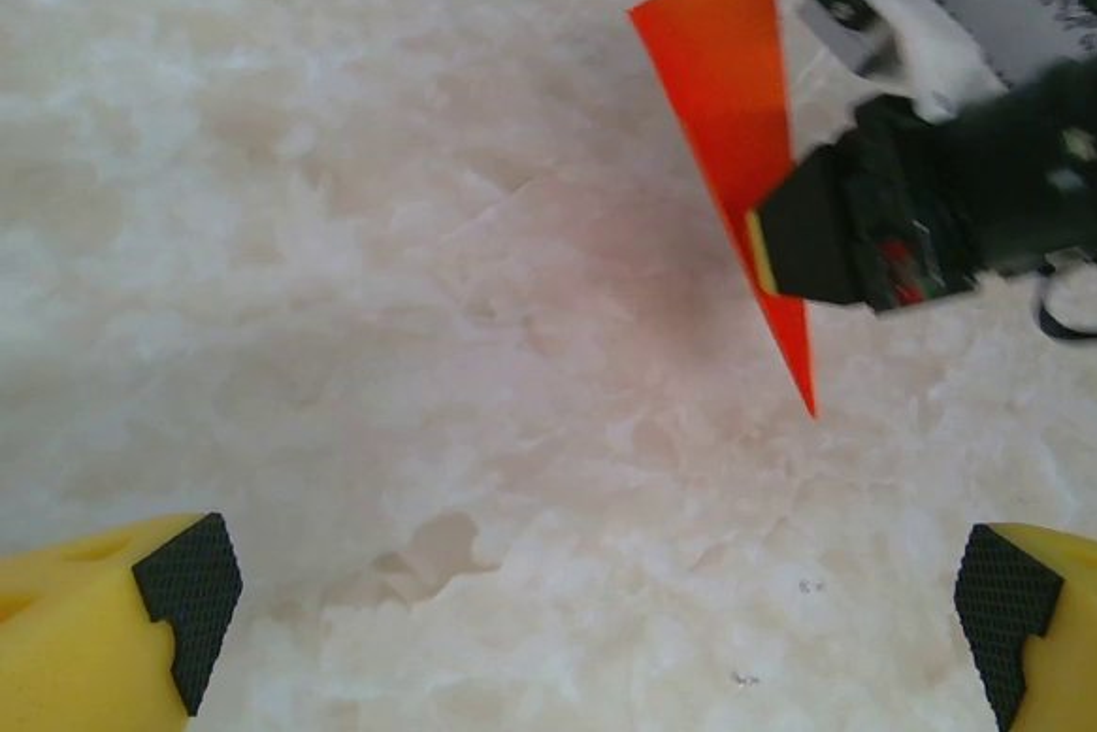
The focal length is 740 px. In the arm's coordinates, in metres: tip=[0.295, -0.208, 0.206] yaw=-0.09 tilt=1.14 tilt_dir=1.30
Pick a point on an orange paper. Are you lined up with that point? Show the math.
Orange paper: at (709, 29)
Where the gripper would land if lowered straight down: (376, 729)
Offset right in the image ≈ 0.073 m
Offset up in the image ≈ 0.240 m
Image right, in the arm's axes = (cos(yaw), sin(yaw)) = (cos(-0.09), sin(-0.09)) = (0.996, -0.090)
Image up, in the arm's axes = (-sin(yaw), cos(yaw)) = (0.090, 0.996)
Move = offset right × image right + offset up × image up = 0.073 × (0.996, -0.090) + 0.240 × (0.090, 0.996) = (0.094, 0.232) m
Target = tip + move = (0.295, -0.208) + (0.094, 0.232) = (0.389, 0.024) m
Length of the move = √(0.094² + 0.232²) = 0.250 m
Lined up (within 0.02 m)? 0.250 ≥ 0.02, so no
